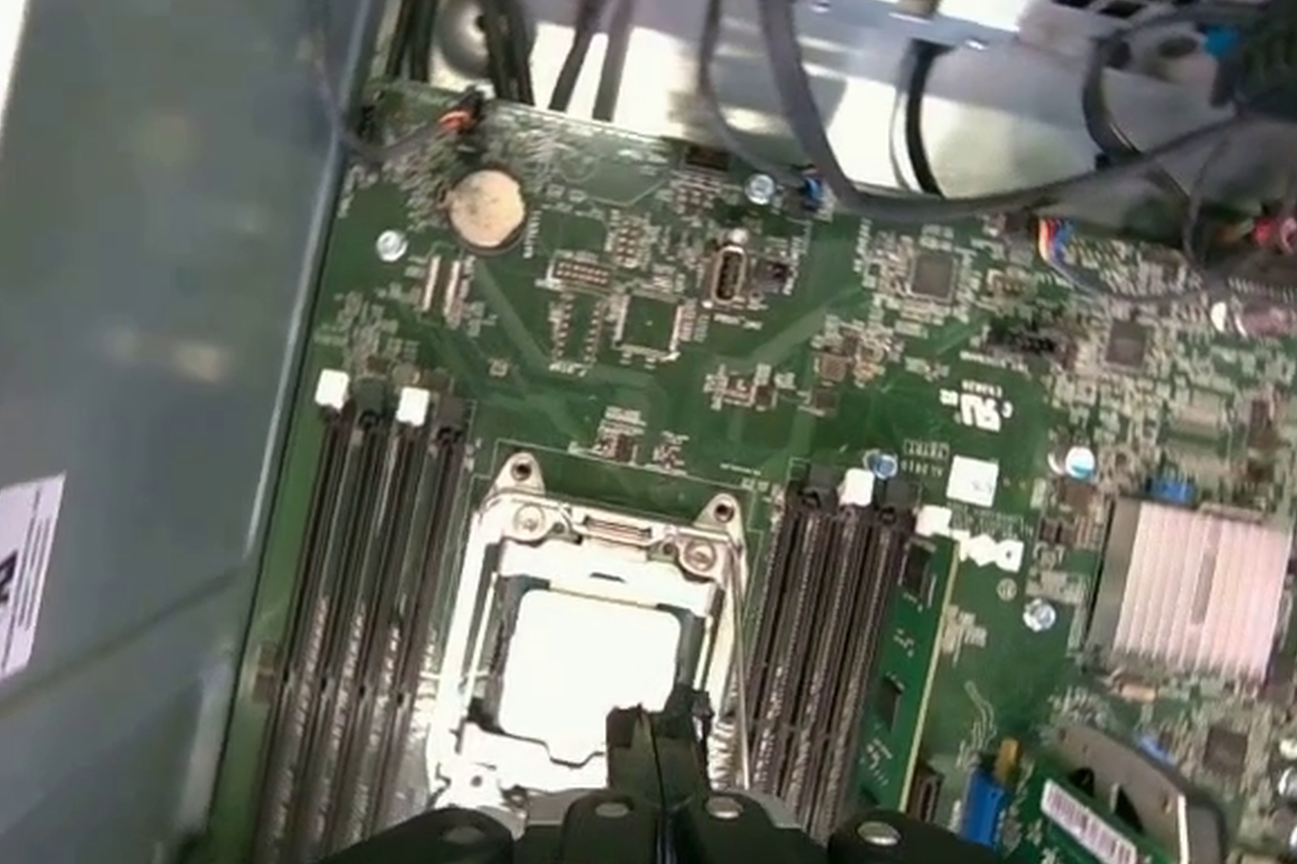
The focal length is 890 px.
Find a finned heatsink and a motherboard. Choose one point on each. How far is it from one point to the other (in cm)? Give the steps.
Finned heatsink: pixel (1192, 582), depth ≈ 23.7 cm
Motherboard: pixel (649, 420), depth ≈ 24.3 cm
Gap in the image plane ≈ 15.2 cm
Depth gap = 24.3 - 23.7 = 0.6 cm
Distance = √(gap in the image plane² + depth gap²) = √(15.2² + 0.6²) = 15.2 cm
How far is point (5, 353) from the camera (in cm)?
11.5
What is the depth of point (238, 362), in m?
0.201
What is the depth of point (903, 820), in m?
0.105
